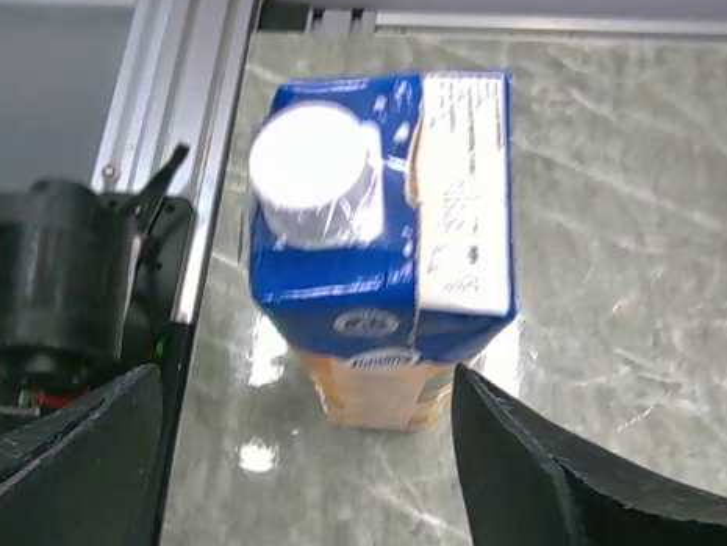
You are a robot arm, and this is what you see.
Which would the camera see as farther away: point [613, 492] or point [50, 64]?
Point [50, 64] is further.
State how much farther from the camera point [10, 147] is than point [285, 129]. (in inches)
Around 11.2 inches deeper.
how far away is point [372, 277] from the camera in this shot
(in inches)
Looks like 5.7 inches.
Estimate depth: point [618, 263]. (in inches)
Close to 15.0 inches.
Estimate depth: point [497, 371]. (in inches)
14.3 inches from the camera.
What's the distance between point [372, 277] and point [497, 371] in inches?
About 9.4 inches.
